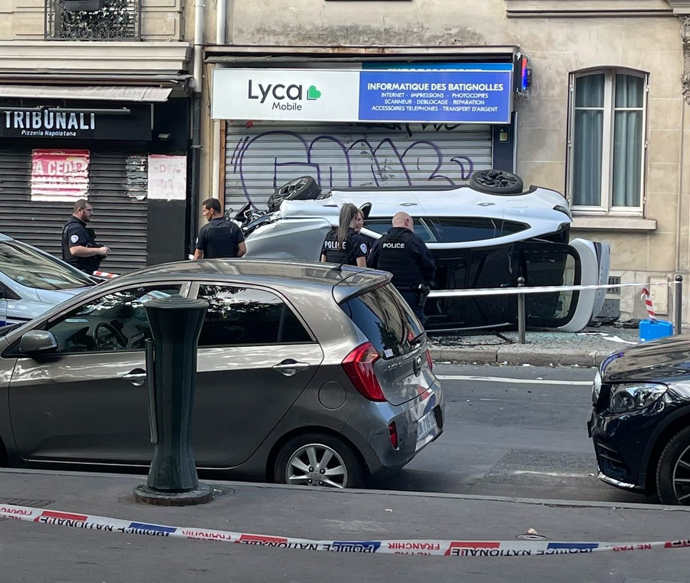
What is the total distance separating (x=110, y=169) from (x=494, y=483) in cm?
1204

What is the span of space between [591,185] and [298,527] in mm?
12499

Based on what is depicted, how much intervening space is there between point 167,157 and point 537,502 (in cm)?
1253

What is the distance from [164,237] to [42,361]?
11036 mm

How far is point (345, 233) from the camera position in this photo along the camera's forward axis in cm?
1145

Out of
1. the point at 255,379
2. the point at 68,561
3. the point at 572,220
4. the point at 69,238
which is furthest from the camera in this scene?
the point at 572,220

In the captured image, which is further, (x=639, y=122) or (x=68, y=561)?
(x=639, y=122)

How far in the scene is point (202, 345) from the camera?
6.43m

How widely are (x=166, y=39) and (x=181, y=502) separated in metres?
12.9

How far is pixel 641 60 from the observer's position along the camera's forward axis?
53.1 ft

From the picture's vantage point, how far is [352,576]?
4.68 meters

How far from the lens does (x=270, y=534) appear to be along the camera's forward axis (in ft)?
17.2

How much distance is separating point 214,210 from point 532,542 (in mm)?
8029

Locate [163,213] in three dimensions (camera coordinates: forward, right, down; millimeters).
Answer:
(17469, -2932, -1254)

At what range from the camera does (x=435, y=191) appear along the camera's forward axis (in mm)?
13906

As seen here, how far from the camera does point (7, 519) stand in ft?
18.0

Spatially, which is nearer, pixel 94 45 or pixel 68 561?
pixel 68 561

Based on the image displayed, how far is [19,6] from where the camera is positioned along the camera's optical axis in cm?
1780

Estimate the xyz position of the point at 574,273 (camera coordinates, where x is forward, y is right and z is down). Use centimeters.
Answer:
(1372, 291, -22)

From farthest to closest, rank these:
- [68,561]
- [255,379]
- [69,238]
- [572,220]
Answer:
[572,220] → [69,238] → [255,379] → [68,561]

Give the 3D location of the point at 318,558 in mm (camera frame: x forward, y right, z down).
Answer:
(4945, -122, 1219)

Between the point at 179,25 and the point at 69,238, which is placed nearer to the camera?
the point at 69,238

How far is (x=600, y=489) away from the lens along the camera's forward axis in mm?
6867
